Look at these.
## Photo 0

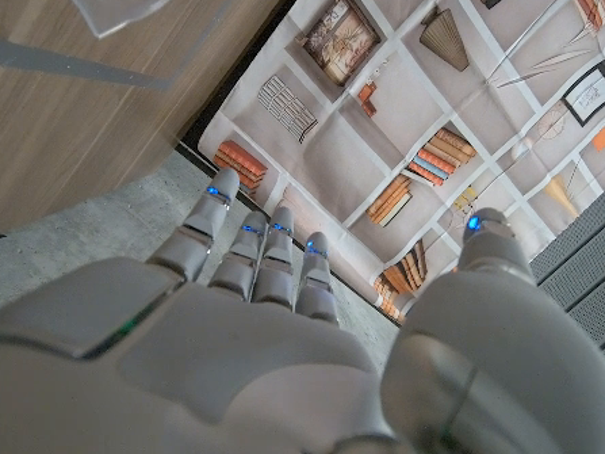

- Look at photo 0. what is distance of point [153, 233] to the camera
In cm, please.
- 61.3 cm.
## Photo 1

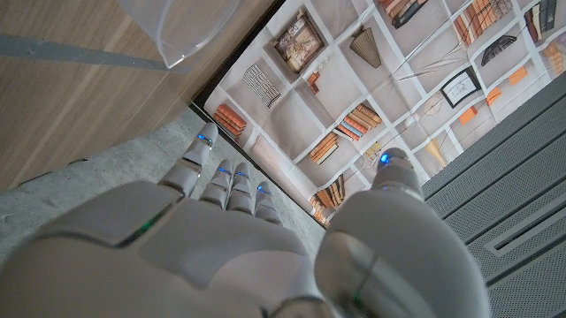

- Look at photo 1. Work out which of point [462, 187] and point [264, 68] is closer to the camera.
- Point [264, 68].
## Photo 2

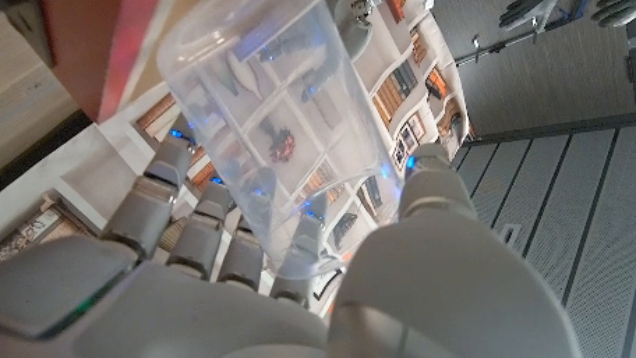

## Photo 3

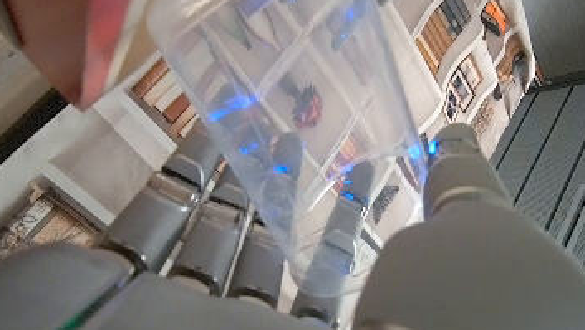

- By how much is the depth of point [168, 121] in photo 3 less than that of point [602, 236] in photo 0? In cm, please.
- 62.2 cm.
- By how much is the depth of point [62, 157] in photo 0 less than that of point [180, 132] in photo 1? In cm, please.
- 36.4 cm.
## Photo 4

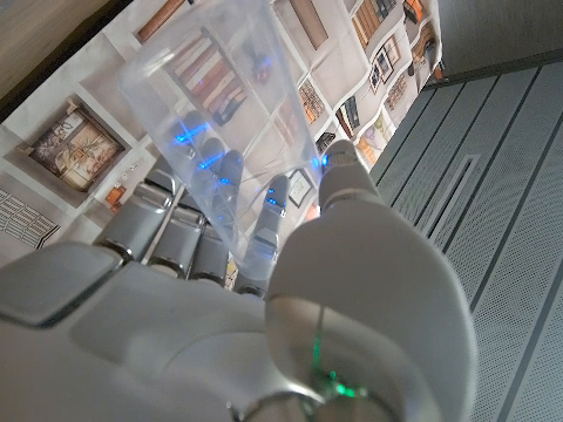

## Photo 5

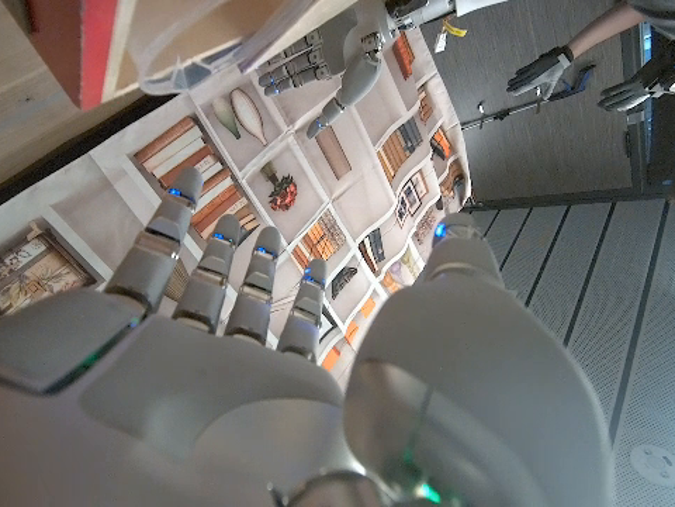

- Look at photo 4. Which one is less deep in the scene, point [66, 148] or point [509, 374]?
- Point [66, 148].
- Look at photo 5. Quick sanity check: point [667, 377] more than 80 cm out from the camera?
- Yes.
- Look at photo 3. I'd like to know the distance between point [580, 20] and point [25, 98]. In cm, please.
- 227.1 cm.
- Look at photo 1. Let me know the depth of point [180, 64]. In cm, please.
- 40.6 cm.
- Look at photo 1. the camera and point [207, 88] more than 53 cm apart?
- Yes.
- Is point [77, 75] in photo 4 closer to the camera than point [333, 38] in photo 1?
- Yes.
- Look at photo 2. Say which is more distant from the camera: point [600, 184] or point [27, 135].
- Point [600, 184].
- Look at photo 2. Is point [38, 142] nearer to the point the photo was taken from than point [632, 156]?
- Yes.
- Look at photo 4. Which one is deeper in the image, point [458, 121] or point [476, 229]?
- Point [458, 121].
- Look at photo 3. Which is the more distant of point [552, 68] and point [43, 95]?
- Point [552, 68].
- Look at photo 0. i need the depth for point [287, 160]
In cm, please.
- 72.6 cm.
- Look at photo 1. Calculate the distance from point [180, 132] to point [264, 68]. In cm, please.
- 38.4 cm.
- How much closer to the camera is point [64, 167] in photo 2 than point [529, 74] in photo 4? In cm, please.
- 130.2 cm.
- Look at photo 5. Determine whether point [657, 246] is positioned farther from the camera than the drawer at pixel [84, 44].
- Yes.
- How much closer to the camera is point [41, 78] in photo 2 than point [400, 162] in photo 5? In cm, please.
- 72.0 cm.
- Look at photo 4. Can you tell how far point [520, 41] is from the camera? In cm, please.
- 176.4 cm.
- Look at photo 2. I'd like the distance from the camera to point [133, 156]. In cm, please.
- 56.5 cm.
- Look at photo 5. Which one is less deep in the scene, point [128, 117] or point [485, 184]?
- Point [128, 117].
